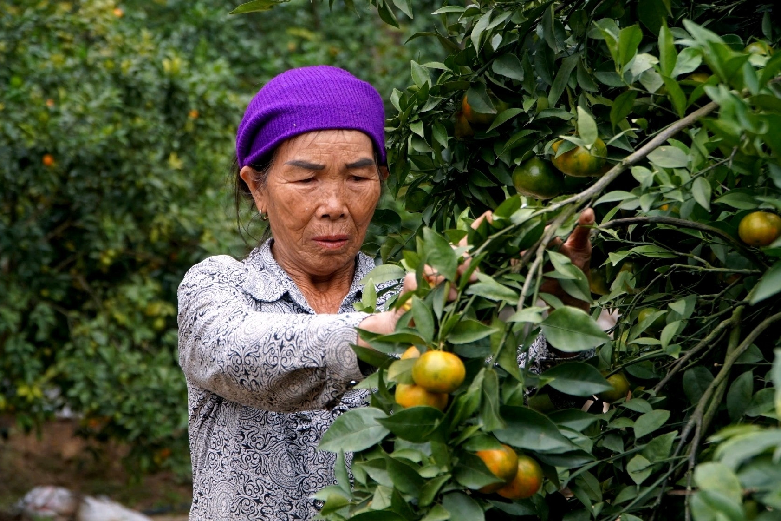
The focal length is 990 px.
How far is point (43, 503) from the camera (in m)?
4.938
